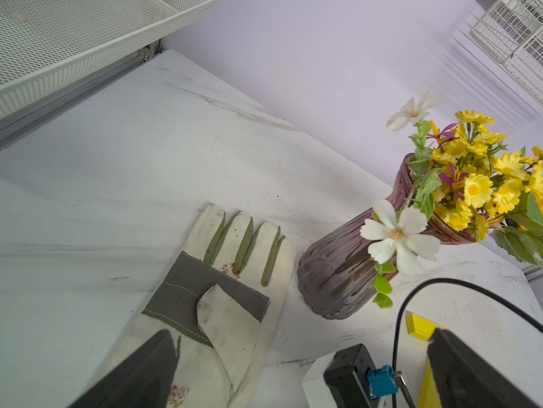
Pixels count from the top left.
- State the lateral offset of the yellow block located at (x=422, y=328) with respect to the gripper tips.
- 19.1 cm to the right.
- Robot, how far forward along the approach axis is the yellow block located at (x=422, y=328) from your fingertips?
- 23.1 cm.
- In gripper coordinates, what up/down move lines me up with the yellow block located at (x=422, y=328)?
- 28.8 cm down.
